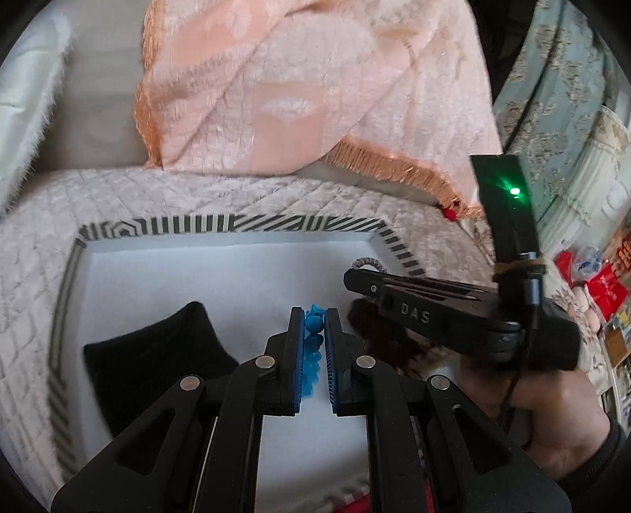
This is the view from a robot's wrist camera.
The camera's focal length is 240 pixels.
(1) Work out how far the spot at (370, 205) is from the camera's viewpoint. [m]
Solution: The camera is 0.388 m from the spot at (370, 205).
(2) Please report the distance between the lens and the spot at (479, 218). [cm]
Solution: 52.1 cm from the camera.
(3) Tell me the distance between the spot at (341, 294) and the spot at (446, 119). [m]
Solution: Best guess: 0.401 m.
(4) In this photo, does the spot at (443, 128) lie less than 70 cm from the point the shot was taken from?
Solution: yes
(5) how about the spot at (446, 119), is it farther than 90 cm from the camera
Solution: no
